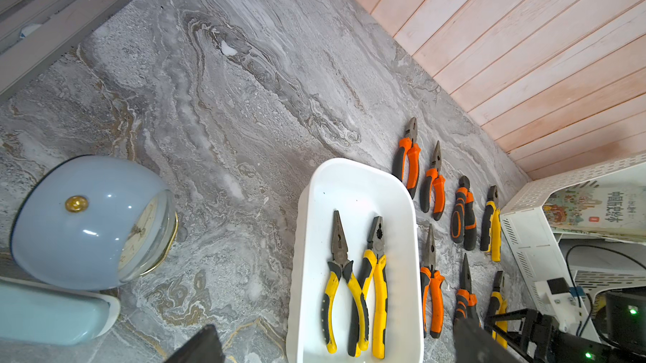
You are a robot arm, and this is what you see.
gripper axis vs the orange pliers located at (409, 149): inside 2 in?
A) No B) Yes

A

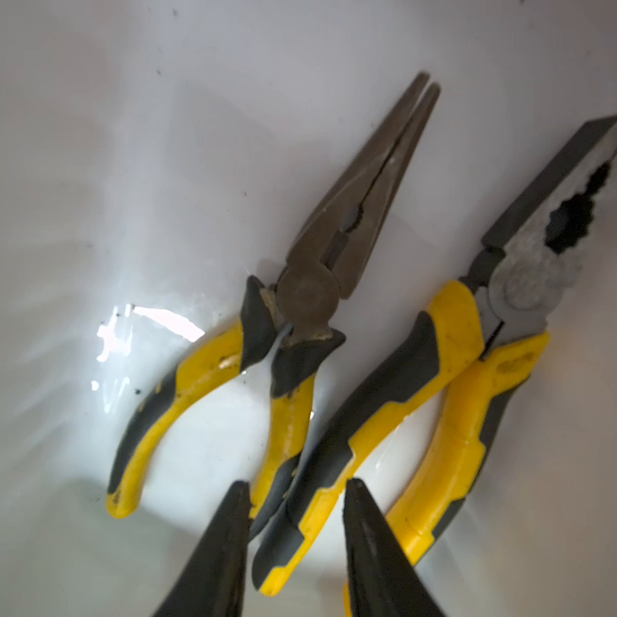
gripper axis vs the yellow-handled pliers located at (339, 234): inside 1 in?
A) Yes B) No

B

